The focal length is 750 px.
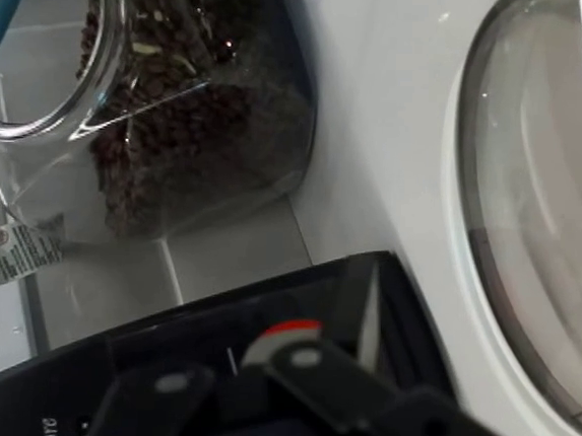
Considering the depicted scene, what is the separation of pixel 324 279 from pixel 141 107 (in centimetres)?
15.5

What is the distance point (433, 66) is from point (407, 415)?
0.24 m

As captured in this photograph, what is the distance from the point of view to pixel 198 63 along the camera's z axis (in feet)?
1.51

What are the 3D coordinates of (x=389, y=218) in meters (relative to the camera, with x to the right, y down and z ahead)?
(0.054, 0.000, 0.406)

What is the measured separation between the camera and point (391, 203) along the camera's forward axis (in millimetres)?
398

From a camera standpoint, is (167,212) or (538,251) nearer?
(538,251)

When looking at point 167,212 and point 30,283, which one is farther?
point 30,283

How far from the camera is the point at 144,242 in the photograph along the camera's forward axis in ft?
2.02

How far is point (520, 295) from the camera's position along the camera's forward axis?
9.66 inches

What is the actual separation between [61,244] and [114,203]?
0.248 ft

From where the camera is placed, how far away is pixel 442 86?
12.16 inches

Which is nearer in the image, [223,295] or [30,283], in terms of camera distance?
[223,295]

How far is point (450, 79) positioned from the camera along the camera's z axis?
0.30m

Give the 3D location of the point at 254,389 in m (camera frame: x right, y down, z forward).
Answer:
(-0.005, 0.027, 0.119)

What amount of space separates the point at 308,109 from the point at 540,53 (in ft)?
0.95

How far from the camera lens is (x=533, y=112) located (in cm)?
22.5

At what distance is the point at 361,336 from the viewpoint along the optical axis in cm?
12.7
